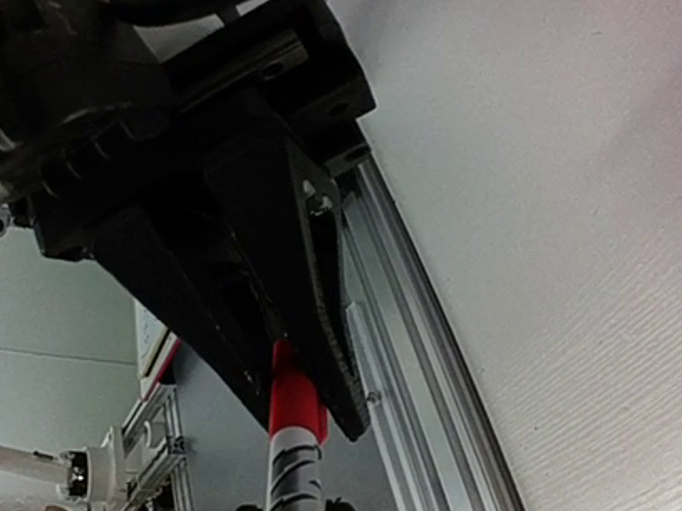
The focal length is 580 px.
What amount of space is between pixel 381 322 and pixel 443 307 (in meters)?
0.06

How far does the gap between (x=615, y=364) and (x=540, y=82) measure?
189 millimetres

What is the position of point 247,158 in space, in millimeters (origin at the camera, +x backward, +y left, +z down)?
(-128, 21, -22)

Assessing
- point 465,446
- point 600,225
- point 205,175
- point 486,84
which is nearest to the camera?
point 205,175

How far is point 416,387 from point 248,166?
315mm

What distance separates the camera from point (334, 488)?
470 millimetres

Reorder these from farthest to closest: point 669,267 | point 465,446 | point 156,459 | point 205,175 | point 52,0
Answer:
point 156,459 → point 465,446 → point 669,267 → point 205,175 → point 52,0

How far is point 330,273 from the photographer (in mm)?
170

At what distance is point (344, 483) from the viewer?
45.8cm

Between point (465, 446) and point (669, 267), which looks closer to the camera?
point (669, 267)

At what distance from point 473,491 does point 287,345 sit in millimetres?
262

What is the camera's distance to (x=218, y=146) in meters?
0.13

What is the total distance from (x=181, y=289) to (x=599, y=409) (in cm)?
25.8

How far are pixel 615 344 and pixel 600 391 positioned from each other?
28 mm

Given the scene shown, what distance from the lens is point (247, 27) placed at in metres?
0.13

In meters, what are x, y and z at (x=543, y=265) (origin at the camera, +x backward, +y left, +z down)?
(-0.346, -0.126, 0.007)

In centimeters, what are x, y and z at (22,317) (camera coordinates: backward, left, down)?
(-157.6, 96.9, 19.8)

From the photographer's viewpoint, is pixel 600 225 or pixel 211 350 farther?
pixel 600 225

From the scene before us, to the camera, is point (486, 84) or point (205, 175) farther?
point (486, 84)

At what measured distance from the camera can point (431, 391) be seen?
399 mm

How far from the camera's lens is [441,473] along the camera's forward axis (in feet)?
1.23

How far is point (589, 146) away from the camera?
12.84 inches

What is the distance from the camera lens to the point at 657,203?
284mm
